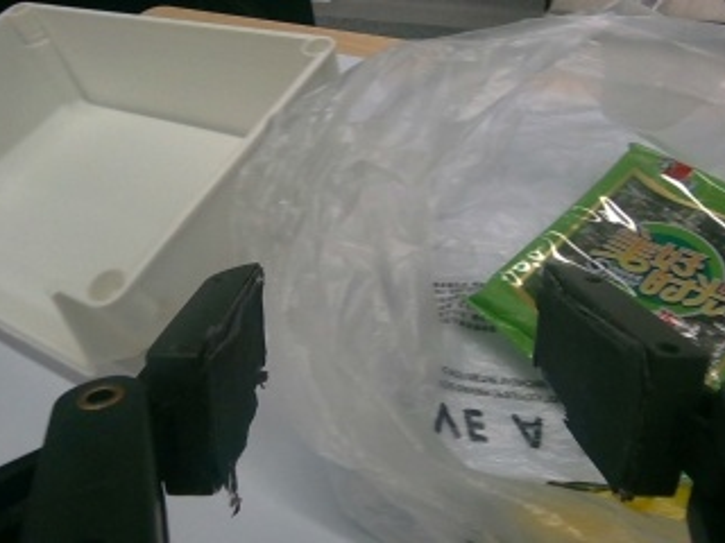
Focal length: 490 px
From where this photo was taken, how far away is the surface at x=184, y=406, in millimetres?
69 millimetres

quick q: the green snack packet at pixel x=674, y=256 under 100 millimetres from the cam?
No

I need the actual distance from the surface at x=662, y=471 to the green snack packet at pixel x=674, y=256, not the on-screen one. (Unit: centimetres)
18.8 centimetres

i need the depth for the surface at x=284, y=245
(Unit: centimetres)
17.8 centimetres

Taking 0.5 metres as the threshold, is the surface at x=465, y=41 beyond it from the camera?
No

